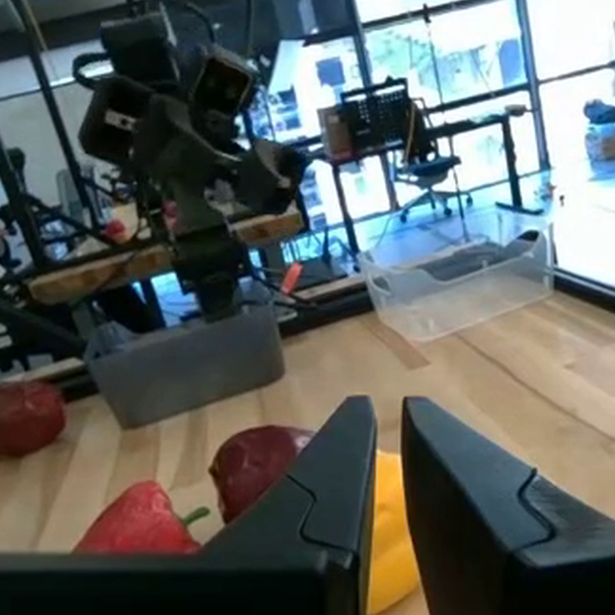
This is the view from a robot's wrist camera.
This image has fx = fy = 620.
**Which way must the red pepper seen at x=139, y=526 move to reach the yellow pepper seen at x=391, y=557, left or right?
[A] right
[B] left**
[A] right

**Down or up — which way should the gripper shift in the frame to approach the yellow pepper seen at x=391, y=557?
[A] up
[B] down**
[B] down

